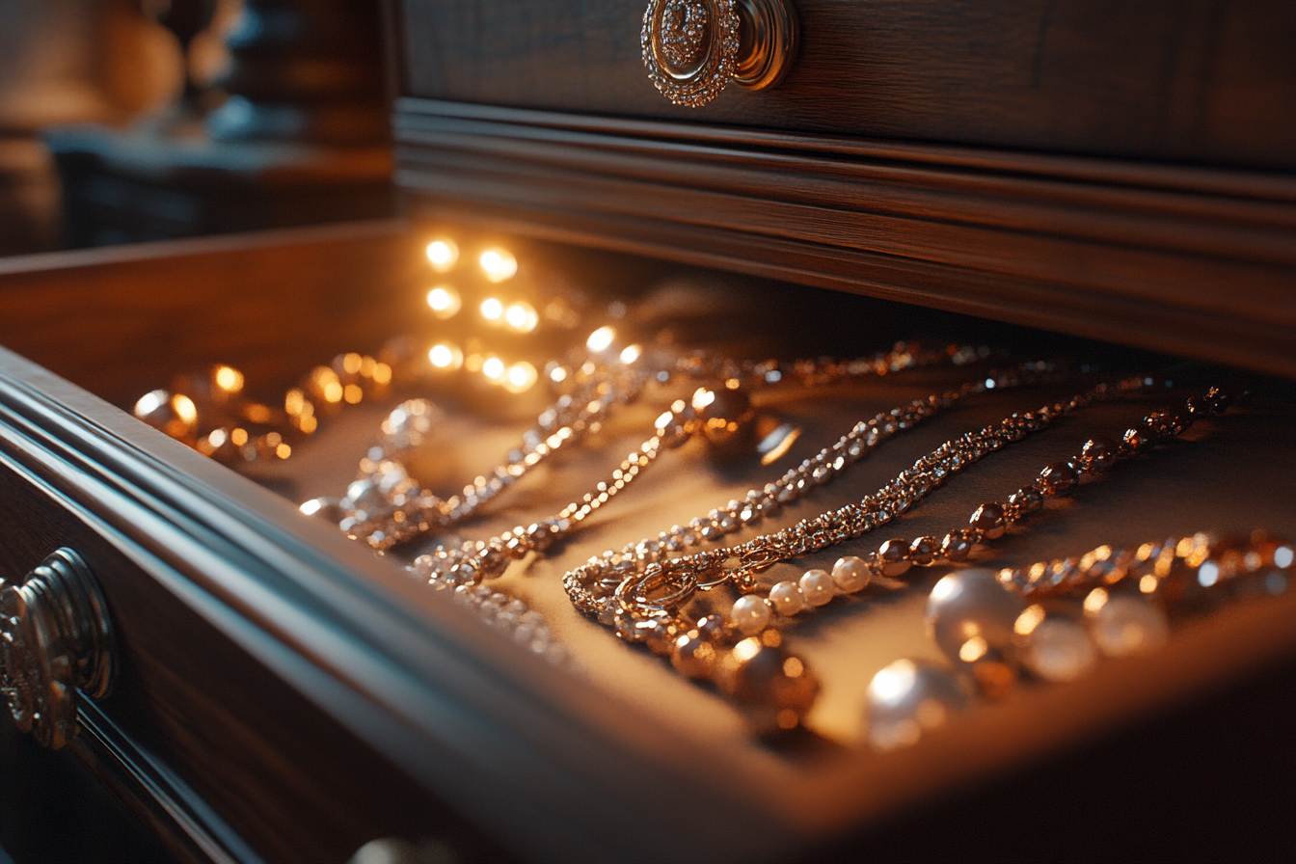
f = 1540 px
Of the crystal beaded strand at [1063, 619] and the beaded chain at [750, 617], which has the smaller depth? Answer: crystal beaded strand
